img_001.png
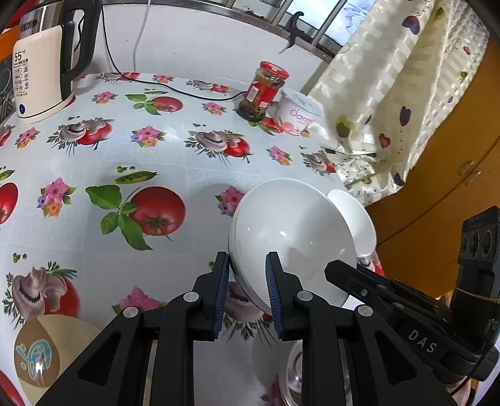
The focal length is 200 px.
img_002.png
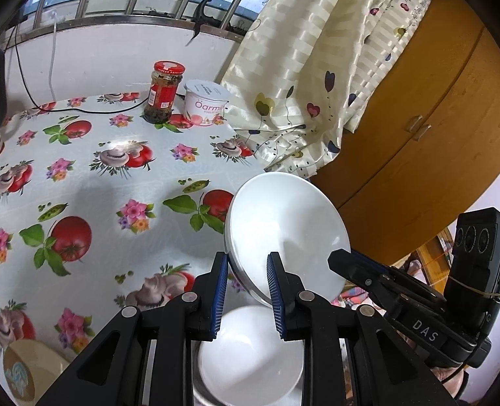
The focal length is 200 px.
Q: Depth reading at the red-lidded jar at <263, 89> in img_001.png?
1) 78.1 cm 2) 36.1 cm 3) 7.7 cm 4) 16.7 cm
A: 2)
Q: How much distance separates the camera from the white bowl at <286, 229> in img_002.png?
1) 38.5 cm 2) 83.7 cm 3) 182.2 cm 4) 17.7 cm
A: 4)
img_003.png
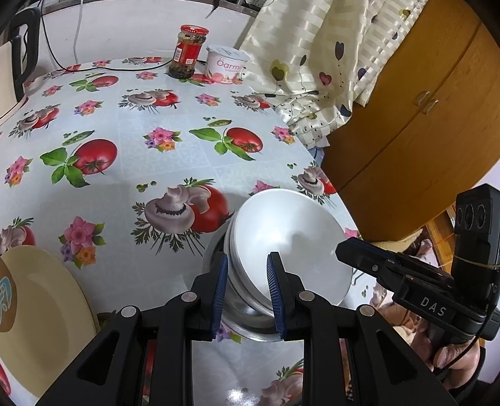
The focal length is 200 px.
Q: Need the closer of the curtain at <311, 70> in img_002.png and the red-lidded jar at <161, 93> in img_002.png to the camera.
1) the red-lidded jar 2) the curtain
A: 1)
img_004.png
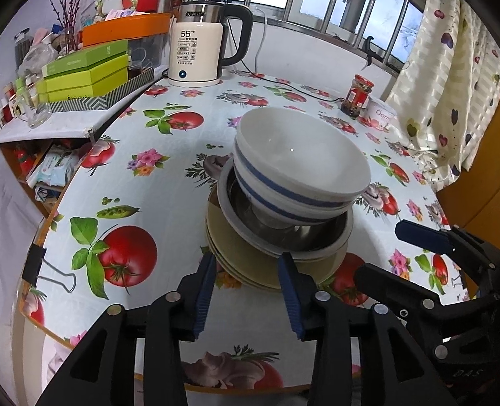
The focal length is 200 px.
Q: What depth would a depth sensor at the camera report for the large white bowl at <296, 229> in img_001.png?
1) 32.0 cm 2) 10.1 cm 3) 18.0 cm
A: 3)
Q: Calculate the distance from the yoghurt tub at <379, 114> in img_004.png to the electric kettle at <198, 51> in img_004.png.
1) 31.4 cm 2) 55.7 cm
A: 2)
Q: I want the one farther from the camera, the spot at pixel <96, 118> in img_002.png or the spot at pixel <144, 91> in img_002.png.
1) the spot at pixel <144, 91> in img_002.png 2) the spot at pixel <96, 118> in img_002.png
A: 1)
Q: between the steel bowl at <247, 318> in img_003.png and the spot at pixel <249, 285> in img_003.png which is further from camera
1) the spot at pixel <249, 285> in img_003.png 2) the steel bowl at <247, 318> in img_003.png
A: 2)
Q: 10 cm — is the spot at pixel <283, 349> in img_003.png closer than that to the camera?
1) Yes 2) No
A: 2)
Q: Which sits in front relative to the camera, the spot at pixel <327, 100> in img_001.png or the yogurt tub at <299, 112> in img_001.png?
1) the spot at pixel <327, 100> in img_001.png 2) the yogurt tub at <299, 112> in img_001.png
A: 2)
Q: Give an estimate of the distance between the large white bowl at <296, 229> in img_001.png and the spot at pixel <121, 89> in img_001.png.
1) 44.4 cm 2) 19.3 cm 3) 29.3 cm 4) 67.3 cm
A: 1)
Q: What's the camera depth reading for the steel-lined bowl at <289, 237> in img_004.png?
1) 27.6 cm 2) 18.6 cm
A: 2)
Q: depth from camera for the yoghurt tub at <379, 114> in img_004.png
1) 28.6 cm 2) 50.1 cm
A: 2)
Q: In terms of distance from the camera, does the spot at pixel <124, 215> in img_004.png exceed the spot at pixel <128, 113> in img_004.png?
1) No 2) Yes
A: 1)
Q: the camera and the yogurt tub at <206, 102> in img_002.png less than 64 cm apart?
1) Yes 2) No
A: 1)
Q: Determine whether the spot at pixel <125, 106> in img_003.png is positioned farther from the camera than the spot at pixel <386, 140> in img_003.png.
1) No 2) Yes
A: 1)
